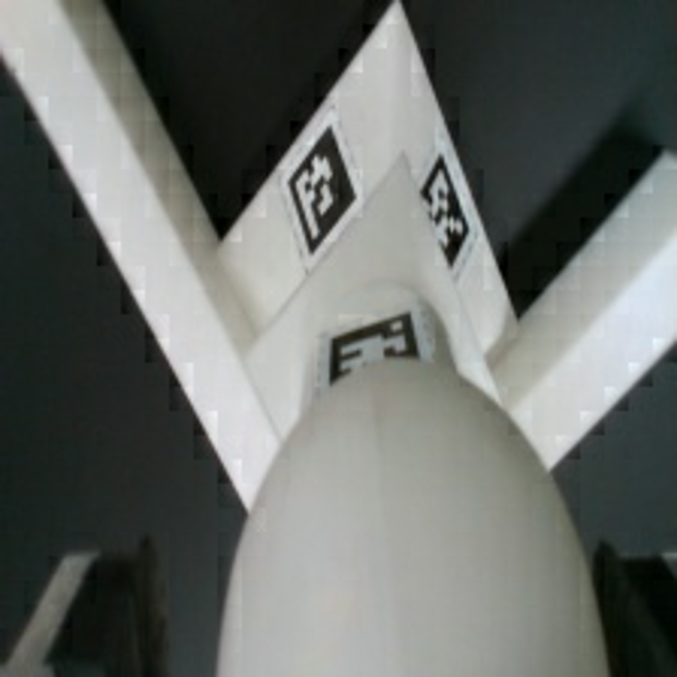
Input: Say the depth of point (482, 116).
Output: From where the picture was taken, point (482, 116) is about 0.182 m away.
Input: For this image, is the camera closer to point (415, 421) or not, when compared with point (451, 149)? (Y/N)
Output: Y
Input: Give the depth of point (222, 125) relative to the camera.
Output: Point (222, 125) is at a depth of 0.183 m.
